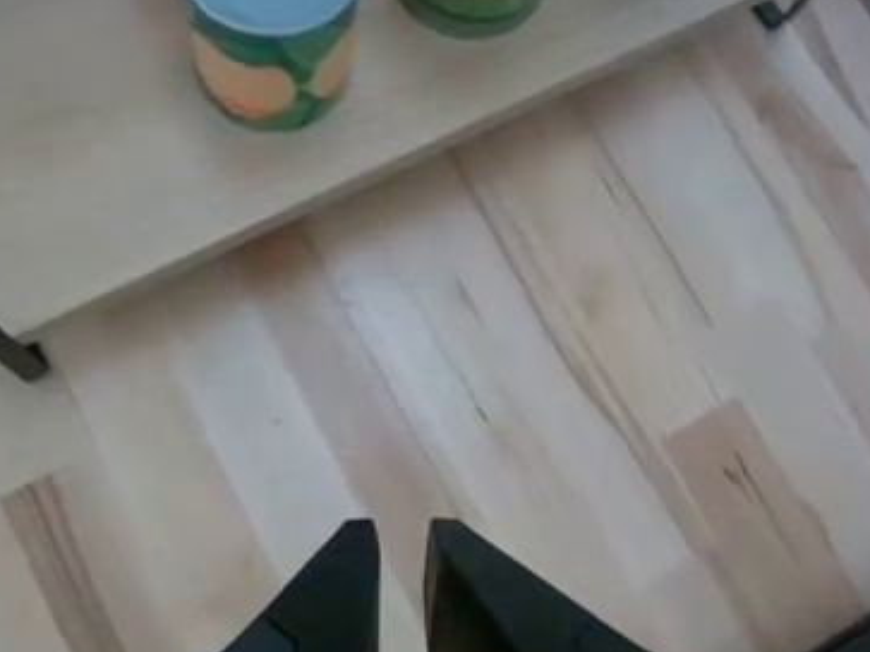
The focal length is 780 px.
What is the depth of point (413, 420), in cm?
33.6
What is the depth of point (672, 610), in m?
0.327
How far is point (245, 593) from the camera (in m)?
0.318
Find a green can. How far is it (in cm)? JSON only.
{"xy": [276, 37], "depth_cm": 25.4}
